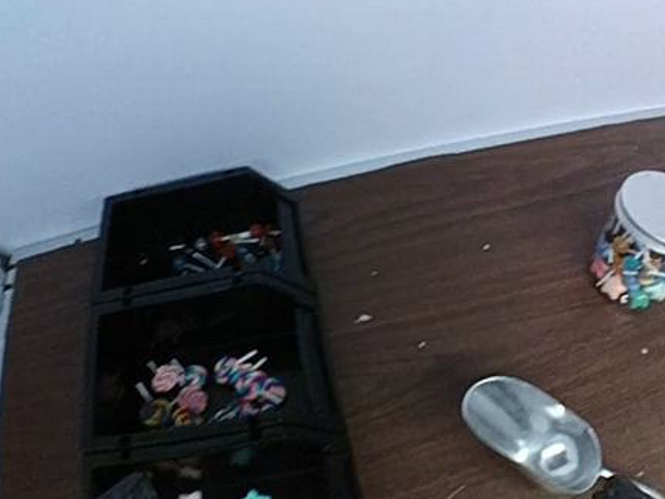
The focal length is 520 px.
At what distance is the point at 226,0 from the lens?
409mm

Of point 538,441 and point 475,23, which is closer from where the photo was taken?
point 538,441

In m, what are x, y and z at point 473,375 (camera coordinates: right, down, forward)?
(0.114, 0.103, 0.400)

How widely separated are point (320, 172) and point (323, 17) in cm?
17.8

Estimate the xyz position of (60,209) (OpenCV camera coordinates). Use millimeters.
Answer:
(-308, -44, 530)

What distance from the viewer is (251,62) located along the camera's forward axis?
0.46 meters

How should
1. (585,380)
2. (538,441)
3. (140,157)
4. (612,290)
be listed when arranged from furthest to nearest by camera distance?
(140,157) > (612,290) > (585,380) > (538,441)

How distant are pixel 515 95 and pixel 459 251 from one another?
21.2 centimetres

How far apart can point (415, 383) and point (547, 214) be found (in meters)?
0.23

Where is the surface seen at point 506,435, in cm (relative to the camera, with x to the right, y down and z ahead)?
(11.2, 12.3, 31.1)

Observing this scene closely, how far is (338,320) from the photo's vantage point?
44.6 centimetres

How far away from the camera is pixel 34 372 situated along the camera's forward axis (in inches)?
17.11

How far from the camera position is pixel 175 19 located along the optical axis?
1.342ft

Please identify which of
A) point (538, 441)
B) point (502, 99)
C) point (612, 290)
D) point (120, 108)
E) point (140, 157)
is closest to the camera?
point (538, 441)

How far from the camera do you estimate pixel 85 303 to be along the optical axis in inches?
18.91

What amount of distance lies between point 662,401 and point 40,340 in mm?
577

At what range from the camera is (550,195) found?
515mm

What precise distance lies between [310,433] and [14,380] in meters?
0.32

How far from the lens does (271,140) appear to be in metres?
0.53

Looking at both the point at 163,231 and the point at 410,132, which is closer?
the point at 163,231

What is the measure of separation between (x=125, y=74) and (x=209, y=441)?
0.33 m

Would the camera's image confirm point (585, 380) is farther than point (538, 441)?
Yes

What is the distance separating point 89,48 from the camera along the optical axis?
1.336ft
